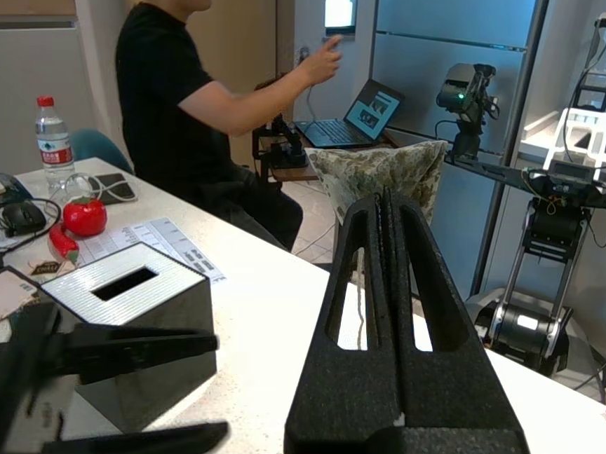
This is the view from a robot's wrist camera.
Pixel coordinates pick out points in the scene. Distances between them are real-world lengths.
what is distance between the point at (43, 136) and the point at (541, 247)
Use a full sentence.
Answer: The 3D distance between the point at (43, 136) and the point at (541, 247) comes to 1.37 m.
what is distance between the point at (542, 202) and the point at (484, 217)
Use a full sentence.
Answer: The 3D distance between the point at (542, 202) and the point at (484, 217) comes to 0.51 m.
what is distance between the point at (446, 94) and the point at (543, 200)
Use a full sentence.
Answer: The 3D distance between the point at (446, 94) and the point at (543, 200) comes to 0.45 m.
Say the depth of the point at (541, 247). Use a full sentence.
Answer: The z-distance from the camera to the point at (541, 247) is 1.35 m.
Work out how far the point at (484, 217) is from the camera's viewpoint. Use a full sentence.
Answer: The point at (484, 217) lies at roughly 1.82 m from the camera.
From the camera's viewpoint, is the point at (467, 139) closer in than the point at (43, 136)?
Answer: no
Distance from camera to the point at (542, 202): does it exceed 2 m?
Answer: no
